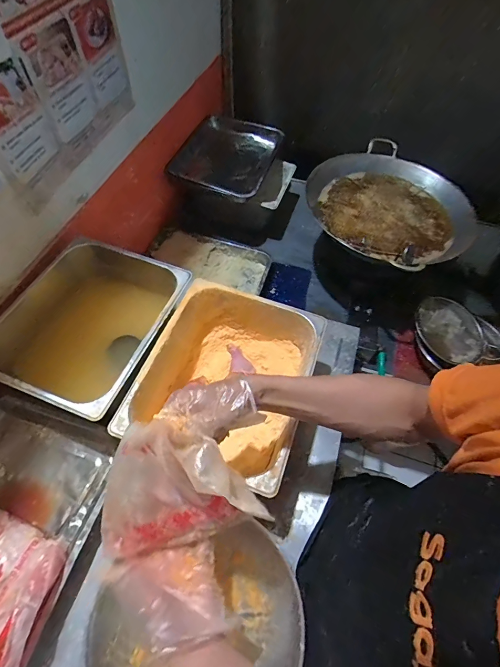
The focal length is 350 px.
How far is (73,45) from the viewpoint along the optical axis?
0.63 m

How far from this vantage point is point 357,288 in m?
1.10

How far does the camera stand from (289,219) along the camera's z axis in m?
1.15

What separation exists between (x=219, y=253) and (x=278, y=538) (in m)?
0.82

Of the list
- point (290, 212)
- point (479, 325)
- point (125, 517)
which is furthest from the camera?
point (290, 212)

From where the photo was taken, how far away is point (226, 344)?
0.74m

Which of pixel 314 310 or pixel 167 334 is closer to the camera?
pixel 167 334

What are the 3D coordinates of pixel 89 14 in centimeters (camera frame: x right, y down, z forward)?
(-29.4, -58.1, 64.1)

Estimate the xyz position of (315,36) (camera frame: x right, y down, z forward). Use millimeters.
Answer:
(125, -563, 666)

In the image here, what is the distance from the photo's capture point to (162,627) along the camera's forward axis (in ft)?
1.17

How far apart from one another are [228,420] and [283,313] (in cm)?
29.4

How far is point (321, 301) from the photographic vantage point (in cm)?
106.0

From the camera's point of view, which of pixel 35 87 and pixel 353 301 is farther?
pixel 353 301

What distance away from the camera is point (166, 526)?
419 mm

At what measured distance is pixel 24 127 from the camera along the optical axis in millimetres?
580

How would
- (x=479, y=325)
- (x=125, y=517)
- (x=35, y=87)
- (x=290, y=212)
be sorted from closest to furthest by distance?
1. (x=125, y=517)
2. (x=35, y=87)
3. (x=479, y=325)
4. (x=290, y=212)

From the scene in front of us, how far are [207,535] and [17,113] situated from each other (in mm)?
693

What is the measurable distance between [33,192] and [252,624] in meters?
0.78

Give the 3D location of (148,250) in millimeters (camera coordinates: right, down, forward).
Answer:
(-298, -244, 1036)

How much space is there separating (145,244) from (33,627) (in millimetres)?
865

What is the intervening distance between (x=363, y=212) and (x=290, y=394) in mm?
701

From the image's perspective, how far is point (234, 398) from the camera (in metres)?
0.42

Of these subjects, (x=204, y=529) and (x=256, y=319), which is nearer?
(x=204, y=529)
